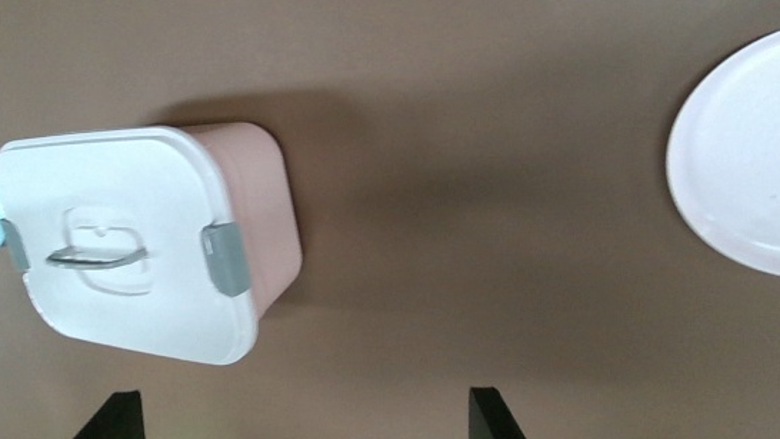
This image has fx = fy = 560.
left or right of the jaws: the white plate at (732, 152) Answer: From what I can see, right.
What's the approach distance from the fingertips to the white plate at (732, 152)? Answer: It's 9.8 inches.
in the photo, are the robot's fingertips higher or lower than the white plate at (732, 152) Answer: In the photo, the robot's fingertips appear lower than the white plate at (732, 152).
